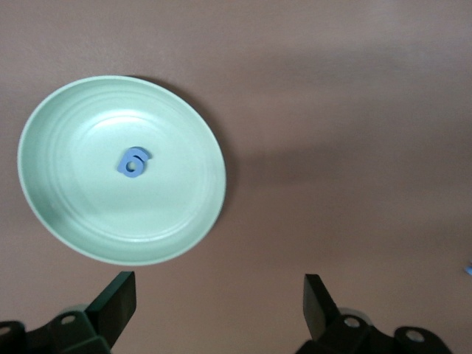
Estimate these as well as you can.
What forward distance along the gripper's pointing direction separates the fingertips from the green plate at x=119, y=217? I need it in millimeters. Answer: 157
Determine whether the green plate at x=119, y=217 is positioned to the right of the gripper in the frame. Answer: No
